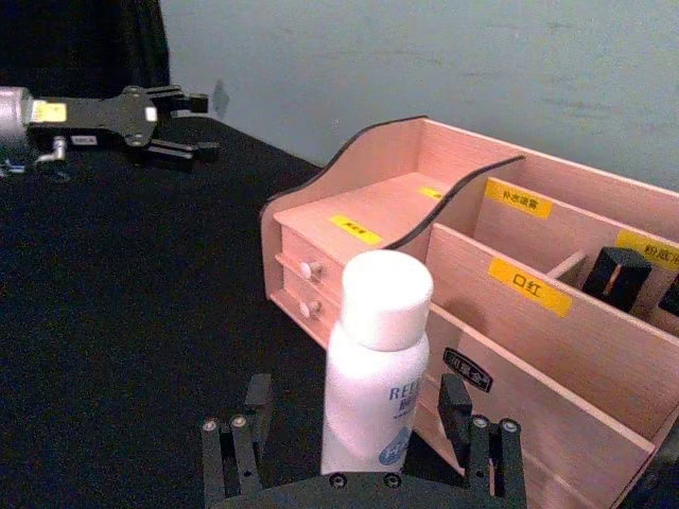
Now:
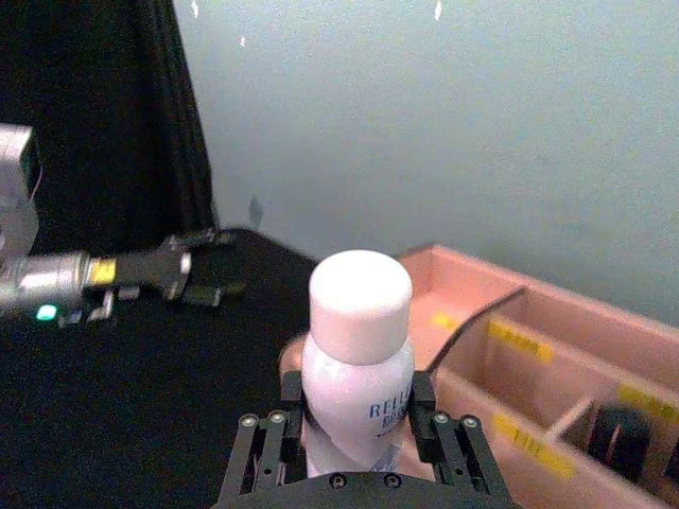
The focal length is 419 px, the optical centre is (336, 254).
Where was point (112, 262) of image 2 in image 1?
[62, 104]
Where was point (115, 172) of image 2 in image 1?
[53, 36]
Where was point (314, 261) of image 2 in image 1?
[285, 151]
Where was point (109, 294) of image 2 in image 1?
[60, 139]
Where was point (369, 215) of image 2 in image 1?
[351, 97]
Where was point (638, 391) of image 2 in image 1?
[637, 237]
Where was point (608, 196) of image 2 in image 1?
[617, 64]
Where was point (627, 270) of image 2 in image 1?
[620, 147]
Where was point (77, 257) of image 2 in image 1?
[18, 93]
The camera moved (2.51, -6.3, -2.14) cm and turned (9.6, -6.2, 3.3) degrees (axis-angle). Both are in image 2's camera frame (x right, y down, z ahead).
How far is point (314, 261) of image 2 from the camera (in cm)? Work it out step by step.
Match in image 1: (285, 151)
Lens distortion: small
Without the rotation = (285, 151) rotated by (-9.6, 6.2, -3.3) degrees = (328, 225)
Shift in y = 225 - 261 = -36 px
Pixels from centre = 225 - 254 = -29 px
Depth = (focal length * move down - pixels from centre * move ahead) / shift = (419 * (-6.3) - (-29) * (-2.14)) / (-36) = (-2639.7 - 62.06) / (-36) = -2701.76 / (-36) = 75.0 cm
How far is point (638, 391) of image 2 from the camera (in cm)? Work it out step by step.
Match in image 1: (637, 237)
Lens distortion: small
Without the rotation = (637, 237) rotated by (-9.6, 6.2, -3.3) degrees = (714, 289)
Shift in y = 289 - 391 = -102 px
Pixels from centre = 289 - 254 = 35 px
Depth = (focal length * move down - pixels from centre * move ahead) / shift = (419 * (-6.3) - 35 * (-2.14)) / (-102) = (-2639.7 - (-74.9)) / (-102) = -2564.8 / (-102) = 25.1 cm
